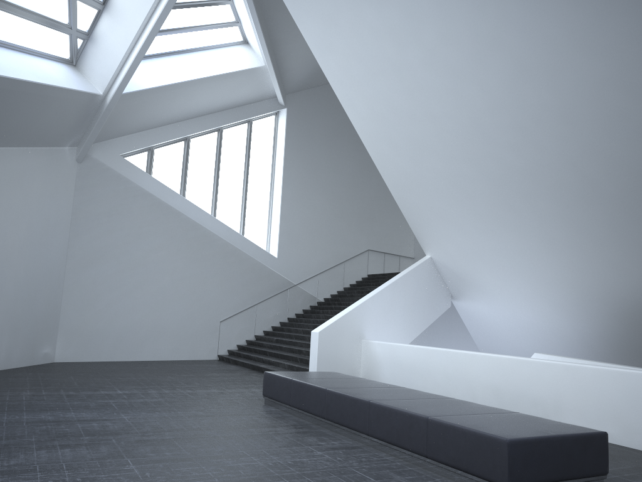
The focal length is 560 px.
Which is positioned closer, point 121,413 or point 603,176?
point 121,413

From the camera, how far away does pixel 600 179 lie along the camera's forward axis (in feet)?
31.0

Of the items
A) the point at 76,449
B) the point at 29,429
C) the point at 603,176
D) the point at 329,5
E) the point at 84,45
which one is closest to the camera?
the point at 76,449

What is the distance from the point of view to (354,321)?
14.1 m

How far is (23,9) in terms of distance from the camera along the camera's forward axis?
1118 centimetres

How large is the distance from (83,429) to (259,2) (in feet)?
39.7

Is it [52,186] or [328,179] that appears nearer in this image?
[52,186]

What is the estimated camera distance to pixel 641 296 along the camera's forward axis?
11064mm

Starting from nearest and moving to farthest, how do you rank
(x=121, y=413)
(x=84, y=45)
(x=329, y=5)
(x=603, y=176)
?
(x=121, y=413) → (x=603, y=176) → (x=329, y=5) → (x=84, y=45)

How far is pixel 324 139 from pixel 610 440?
1692 cm

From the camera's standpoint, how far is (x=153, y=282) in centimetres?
1725

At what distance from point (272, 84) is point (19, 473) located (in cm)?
1686

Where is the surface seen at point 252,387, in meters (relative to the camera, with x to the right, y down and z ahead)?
(-1.50, 3.20, 12.15)

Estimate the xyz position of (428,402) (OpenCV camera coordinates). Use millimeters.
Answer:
(1411, 2118, 7296)

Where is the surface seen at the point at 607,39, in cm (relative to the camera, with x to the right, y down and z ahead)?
(380, -268, 739)

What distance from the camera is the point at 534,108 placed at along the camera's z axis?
9.34 m

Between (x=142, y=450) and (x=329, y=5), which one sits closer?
(x=142, y=450)

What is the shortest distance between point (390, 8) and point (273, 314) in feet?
42.1

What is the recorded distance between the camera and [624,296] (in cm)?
1149

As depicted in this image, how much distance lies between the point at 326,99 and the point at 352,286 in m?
7.89

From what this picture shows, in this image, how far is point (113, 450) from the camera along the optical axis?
6226 mm

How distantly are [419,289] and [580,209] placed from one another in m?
7.14

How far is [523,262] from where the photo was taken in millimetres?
13547
